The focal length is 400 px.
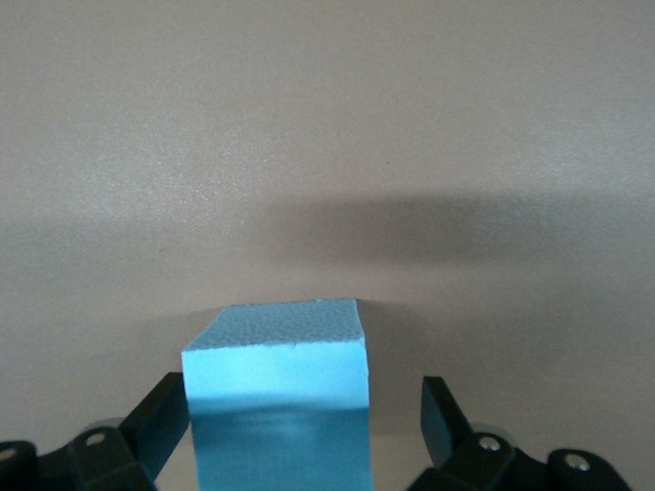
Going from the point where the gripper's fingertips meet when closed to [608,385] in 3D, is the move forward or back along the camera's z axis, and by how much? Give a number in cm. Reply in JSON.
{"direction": "forward", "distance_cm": 2.0}

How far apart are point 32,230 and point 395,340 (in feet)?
0.554

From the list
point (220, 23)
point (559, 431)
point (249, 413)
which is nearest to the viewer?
point (249, 413)

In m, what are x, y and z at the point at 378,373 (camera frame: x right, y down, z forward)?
(0.022, 0.057, 0.183)

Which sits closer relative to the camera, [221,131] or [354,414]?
[354,414]

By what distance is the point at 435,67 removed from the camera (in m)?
0.168

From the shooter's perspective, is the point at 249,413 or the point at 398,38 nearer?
the point at 249,413

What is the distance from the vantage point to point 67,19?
16.4cm

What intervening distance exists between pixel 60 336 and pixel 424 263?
0.168 m

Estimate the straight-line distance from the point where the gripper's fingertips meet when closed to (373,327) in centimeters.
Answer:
4.3

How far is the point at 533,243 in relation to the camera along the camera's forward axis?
0.177m

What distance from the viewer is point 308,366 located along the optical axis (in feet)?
0.404

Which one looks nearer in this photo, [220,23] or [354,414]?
[354,414]

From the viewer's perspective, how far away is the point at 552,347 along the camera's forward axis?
0.598 ft

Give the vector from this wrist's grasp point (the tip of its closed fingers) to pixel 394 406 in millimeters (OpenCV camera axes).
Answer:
(40, 11, 20)

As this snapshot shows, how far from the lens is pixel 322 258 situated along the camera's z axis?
6.95 inches

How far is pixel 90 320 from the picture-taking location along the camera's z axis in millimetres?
178

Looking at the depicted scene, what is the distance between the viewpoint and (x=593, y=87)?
0.170 m

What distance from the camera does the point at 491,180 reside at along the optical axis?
0.570 ft

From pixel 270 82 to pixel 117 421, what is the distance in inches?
6.65

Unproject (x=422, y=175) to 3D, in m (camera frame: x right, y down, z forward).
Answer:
(0.040, -0.033, 0.173)

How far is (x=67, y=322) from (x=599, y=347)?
244 millimetres

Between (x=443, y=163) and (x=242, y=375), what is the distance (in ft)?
0.392

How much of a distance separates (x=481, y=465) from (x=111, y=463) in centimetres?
8.9

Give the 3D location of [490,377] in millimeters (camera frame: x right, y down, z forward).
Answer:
(74, 60, 183)

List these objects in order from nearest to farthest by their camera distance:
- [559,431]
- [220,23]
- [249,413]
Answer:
[249,413], [220,23], [559,431]

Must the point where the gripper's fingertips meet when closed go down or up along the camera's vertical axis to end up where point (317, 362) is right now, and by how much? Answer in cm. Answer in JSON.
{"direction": "up", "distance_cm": 2.7}
